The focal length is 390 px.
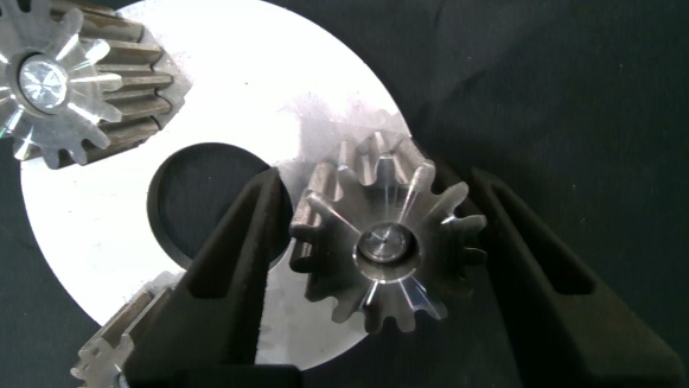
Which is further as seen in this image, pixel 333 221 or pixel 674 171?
pixel 674 171

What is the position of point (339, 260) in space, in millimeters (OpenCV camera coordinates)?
(-1, 17, 96)

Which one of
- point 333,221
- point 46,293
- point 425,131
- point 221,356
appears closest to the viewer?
point 221,356

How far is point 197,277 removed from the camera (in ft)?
0.263

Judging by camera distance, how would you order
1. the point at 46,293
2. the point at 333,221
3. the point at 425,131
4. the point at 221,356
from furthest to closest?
the point at 46,293, the point at 425,131, the point at 333,221, the point at 221,356

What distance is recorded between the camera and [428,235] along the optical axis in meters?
0.094

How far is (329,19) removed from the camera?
114 millimetres

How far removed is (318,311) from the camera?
139 mm

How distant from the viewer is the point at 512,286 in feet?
0.291

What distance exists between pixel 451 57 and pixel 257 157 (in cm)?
6.8

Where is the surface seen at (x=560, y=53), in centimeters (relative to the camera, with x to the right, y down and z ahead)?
(6.4, -4.2, 11.6)

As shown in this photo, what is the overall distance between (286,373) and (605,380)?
0.169 ft

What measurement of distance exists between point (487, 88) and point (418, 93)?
0.070ft

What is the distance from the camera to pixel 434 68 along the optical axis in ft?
0.385

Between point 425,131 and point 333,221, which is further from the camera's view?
point 425,131

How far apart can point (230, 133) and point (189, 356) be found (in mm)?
74

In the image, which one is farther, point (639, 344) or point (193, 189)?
point (193, 189)

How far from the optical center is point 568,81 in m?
0.118

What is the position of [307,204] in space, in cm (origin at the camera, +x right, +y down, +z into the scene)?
(-0.9, 0.3, 9.6)

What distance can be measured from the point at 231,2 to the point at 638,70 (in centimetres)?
12.2

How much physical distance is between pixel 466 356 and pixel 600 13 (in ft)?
0.409

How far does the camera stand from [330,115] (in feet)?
0.386

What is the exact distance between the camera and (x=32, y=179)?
130 millimetres
